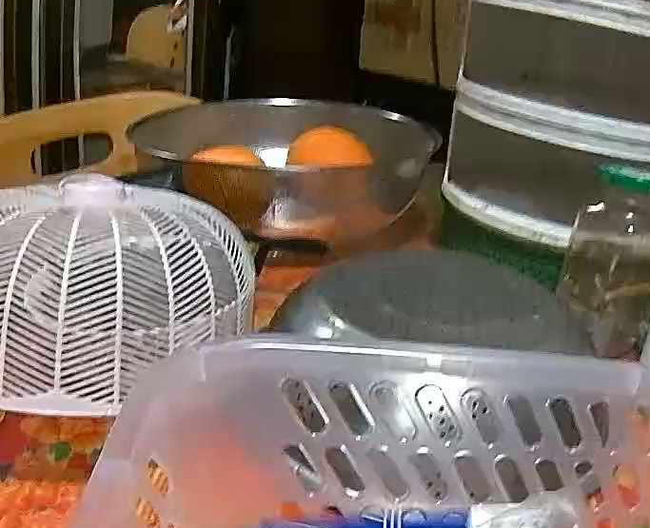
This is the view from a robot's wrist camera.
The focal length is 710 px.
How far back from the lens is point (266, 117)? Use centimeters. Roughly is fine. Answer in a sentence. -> The camera sees point (266, 117) at a depth of 78 cm.
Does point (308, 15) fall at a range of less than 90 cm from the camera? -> No
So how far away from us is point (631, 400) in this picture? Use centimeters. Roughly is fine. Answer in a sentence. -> Seen from the camera, point (631, 400) lies at a depth of 24 cm.
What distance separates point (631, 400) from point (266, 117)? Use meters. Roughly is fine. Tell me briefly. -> Straight-line distance, point (631, 400) to point (266, 117): 0.61 m.
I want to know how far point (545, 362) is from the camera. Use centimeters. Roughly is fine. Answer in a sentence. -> The distance from the camera to point (545, 362) is 24 cm.
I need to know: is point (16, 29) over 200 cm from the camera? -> No
